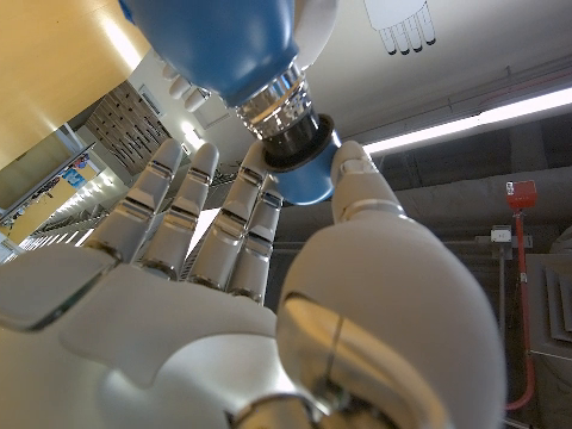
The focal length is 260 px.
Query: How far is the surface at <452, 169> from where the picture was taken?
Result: about 361 centimetres
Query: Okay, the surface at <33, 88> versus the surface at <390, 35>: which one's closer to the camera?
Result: the surface at <33, 88>
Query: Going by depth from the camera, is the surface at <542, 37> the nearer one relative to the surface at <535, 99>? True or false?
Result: false
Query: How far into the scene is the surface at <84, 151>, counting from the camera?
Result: about 286 centimetres
